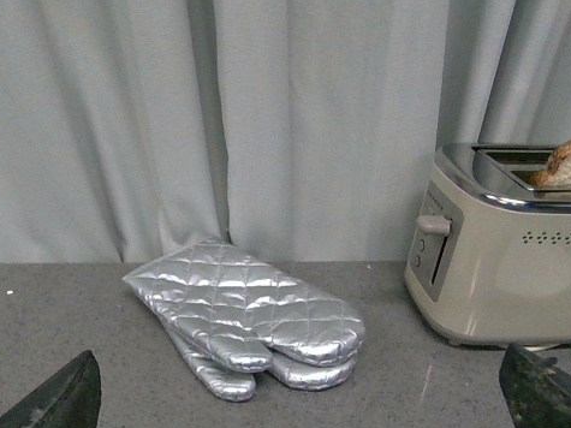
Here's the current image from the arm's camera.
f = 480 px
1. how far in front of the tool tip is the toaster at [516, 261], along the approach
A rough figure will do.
33 cm
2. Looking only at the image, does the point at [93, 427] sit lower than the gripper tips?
yes
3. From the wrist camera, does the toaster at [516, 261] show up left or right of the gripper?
right
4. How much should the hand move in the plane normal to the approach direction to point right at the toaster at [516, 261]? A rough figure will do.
25 cm right, 15 cm down
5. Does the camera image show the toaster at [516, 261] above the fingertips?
yes
